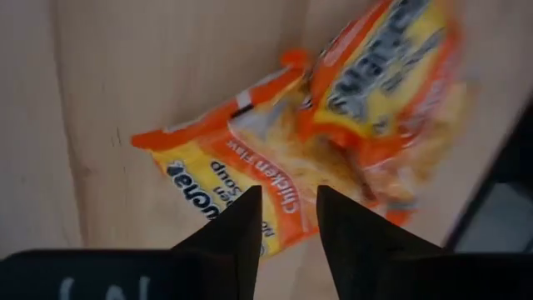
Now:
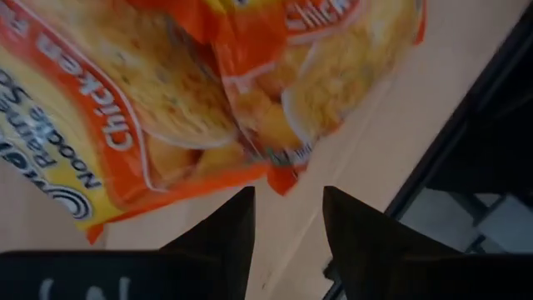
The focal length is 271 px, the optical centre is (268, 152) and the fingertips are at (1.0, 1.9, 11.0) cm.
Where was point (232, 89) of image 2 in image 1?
[367, 172]
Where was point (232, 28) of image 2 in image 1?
[370, 145]
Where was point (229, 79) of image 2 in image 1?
[365, 168]
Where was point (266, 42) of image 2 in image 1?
[392, 149]
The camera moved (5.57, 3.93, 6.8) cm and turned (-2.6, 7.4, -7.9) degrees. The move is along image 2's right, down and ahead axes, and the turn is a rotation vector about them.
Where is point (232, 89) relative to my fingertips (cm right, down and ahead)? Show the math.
Match in image 1: (367, 172)
Lens distortion: small
Corrected for the turn = (367, 172) rotated by (2.6, -7.4, 7.9) degrees = (326, 170)
Shift in x = 326 - 232 = 94 px
Pixels from centre = 326 - 268 = 58 px
Depth = (focal length * move right - pixels from centre * move ahead) / shift = (271 * 5.57 - 58 * 6.8) / 94 = (1509.47 - 394.4) / 94 = 1115.07 / 94 = 11.9 cm
Right of the camera = (x - centre x) * depth / focal length = (232 - 268) * 11.9 / 271 = -1.6 cm
Down from the camera = (y - centre y) * depth / focal length = (89 - 152) * 11.9 / 271 = -2.8 cm
From the fingertips = (right, down, depth) - fingertips = (-1.6, -2.8, 11.9) - (1.0, 1.9, 11.0) = (-2.6, -4.7, 0.9) cm
Would the fingertips close on that exact spot? no
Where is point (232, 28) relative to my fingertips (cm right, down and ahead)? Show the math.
Match in image 1: (370, 145)
Lens distortion: small
Corrected for the turn = (370, 145) rotated by (2.6, -7.4, 7.9) degrees = (333, 144)
Shift in y = 144 - 28 = 116 px
Pixels from centre = 144 - 152 = -8 px
Depth = (focal length * move down - pixels from centre * move ahead) / shift = (271 * 3.93 - (-8) * 6.8) / 116 = (1065.03 - (-54.4)) / 116 = 1119.43 / 116 = 9.7 cm
Right of the camera = (x - centre x) * depth / focal length = (232 - 268) * 9.7 / 271 = -1.3 cm
Down from the camera = (y - centre y) * depth / focal length = (28 - 152) * 9.7 / 271 = -4.4 cm
From the fingertips = (right, down, depth) - fingertips = (-1.3, -4.4, 9.7) - (1.0, 1.9, 11.0) = (-2.3, -6.3, -1.3) cm
Would the fingertips close on that exact spot? no
